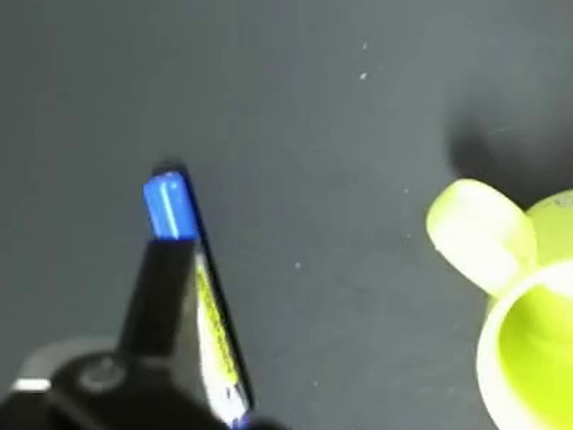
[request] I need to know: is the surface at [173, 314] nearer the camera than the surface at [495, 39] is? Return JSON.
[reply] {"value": true}
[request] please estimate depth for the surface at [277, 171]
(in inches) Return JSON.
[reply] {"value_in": 18.9}
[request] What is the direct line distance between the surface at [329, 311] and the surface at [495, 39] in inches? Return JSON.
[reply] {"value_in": 5.9}
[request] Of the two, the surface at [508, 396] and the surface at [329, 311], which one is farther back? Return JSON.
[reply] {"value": "surface at [329, 311]"}
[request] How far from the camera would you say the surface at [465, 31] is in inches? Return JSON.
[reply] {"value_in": 17.3}
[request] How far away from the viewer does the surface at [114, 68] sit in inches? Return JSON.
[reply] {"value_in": 19.0}
